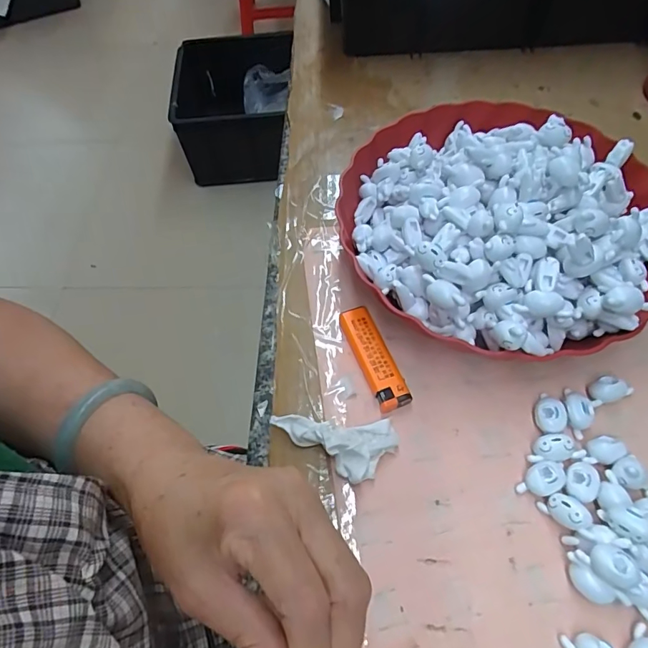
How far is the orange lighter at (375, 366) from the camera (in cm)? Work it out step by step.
Endpoints: (351, 308), (398, 407)
True size ≈ 7.9 cm
Size in the image = √((398 − 351)² + (407 − 308)²) = 110 px
Focal length ≈ 460 px
Depth = focal length × true size ÷ size in the image = 460 × 7.9 ÷ 110 = 33.0 cm
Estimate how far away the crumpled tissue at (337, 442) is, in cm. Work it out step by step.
Endpoints: (271, 423), (394, 429)
True size ≈ 8.0 cm
Size in the image = √((394 − 271)² + (429 − 423)²) = 123 px
Depth = focal length × true size ÷ size in the image = 460 × 8.0 ÷ 123 = 29.9 cm
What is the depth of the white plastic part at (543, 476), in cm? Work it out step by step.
Endpoints: (517, 484), (565, 484)
True size ≈ 3.0 cm
Size in the image = 565 − 517 = 48 px
Depth = focal length × true size ÷ size in the image = 460 × 3.0 ÷ 48 = 28.8 cm
